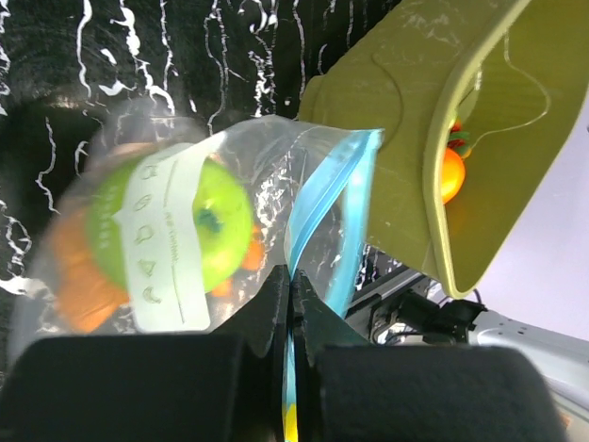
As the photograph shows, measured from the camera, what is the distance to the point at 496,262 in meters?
0.862

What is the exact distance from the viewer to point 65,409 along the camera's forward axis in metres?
0.030

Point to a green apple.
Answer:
(224, 236)

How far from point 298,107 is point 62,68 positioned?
210mm

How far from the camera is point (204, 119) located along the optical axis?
0.311 meters

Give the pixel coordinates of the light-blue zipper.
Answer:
[319,203]

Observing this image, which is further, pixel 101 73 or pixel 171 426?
pixel 101 73

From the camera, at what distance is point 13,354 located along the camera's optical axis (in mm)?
265

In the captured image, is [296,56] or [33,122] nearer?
[33,122]

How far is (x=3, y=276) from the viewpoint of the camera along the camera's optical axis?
0.246 m

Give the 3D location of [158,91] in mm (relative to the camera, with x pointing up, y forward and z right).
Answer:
(98, 278, -103)

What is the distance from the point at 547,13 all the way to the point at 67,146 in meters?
0.601

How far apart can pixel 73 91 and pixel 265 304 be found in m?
0.225

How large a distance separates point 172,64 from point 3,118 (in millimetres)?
116

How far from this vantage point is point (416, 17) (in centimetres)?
33.3

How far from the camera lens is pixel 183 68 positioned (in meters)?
0.285

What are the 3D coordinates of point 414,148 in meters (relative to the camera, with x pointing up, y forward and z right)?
(0.056, 0.283, 0.092)

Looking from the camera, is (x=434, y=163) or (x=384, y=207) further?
(x=384, y=207)

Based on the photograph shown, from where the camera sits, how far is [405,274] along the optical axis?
0.690 metres
